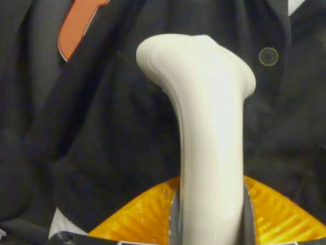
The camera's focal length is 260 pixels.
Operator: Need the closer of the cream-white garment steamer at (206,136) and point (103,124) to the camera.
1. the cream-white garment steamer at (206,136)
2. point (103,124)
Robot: 1
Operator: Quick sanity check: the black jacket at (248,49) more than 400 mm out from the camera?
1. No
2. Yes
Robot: 1
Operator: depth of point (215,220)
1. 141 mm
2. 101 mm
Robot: 2
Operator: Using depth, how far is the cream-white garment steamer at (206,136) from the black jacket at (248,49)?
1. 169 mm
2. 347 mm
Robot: 1
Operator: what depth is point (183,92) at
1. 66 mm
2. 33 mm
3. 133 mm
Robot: 3
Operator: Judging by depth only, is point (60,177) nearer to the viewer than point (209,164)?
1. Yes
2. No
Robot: 2
